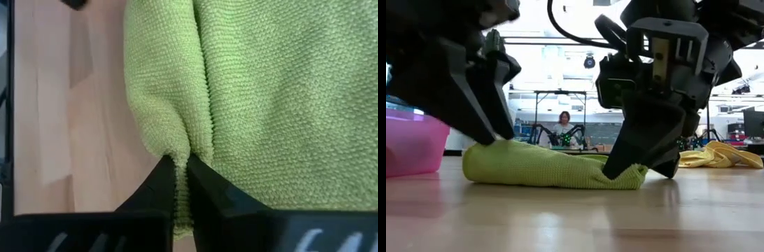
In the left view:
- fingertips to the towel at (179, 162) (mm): 13
